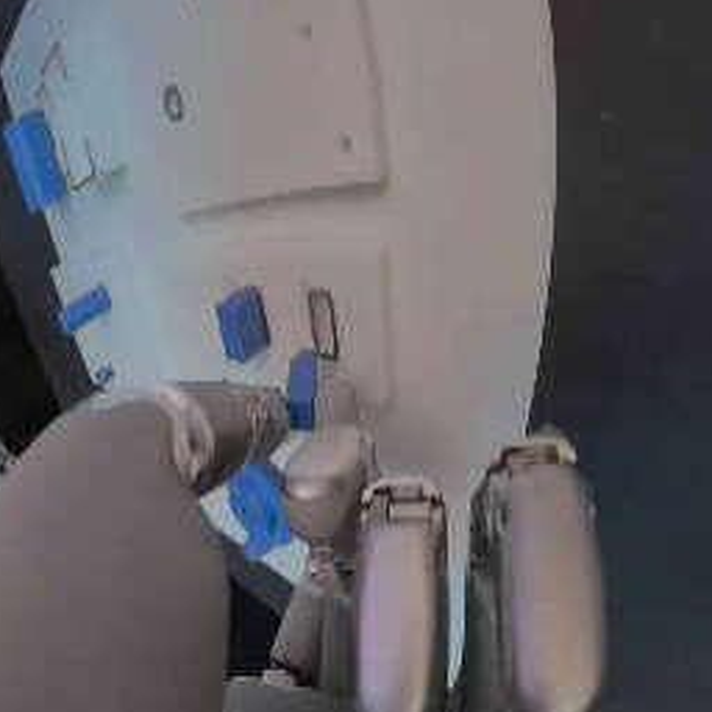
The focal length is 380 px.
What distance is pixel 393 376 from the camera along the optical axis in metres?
0.15

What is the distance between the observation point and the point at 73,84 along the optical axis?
0.488ft

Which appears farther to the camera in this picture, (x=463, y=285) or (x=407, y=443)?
(x=407, y=443)

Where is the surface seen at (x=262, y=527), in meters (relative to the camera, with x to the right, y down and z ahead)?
(-0.057, 0.086, 0.222)

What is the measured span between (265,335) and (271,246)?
0.03 m

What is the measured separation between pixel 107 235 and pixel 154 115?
0.10m

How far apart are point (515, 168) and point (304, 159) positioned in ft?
0.22

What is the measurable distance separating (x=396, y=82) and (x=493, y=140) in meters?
0.03

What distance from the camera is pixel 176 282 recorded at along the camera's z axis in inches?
7.67

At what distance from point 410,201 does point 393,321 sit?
0.04 m

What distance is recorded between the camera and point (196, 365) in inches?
8.53

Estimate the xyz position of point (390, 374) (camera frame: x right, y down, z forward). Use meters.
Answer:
(0.013, 0.005, 0.146)

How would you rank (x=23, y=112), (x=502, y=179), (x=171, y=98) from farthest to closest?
(x=23, y=112) > (x=171, y=98) > (x=502, y=179)

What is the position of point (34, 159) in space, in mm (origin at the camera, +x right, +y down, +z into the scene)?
(-211, -127, 193)

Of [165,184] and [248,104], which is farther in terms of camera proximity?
[165,184]

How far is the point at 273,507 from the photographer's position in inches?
8.23

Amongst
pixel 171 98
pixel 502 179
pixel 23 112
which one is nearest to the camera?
pixel 502 179

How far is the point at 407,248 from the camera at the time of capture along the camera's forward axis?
0.13 m

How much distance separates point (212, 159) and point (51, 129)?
165mm

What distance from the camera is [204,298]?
18.6 centimetres

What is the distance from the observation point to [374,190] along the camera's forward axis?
12.5cm

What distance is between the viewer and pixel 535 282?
11.0 cm

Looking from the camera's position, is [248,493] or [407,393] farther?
[248,493]
